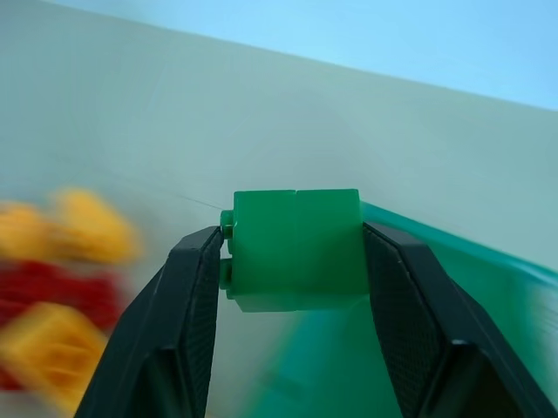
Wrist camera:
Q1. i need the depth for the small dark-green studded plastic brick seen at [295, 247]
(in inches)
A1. The camera is 3.8 in from the small dark-green studded plastic brick seen at [295, 247].

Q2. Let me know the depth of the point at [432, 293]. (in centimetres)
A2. 6.3 cm, roughly.

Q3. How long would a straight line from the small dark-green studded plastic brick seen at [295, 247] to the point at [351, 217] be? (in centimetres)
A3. Estimated: 1.9 cm.

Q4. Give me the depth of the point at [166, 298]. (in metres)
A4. The depth is 0.064 m.

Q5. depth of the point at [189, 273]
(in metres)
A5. Estimated at 0.070 m.

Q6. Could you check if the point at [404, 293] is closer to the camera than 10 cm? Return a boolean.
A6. True

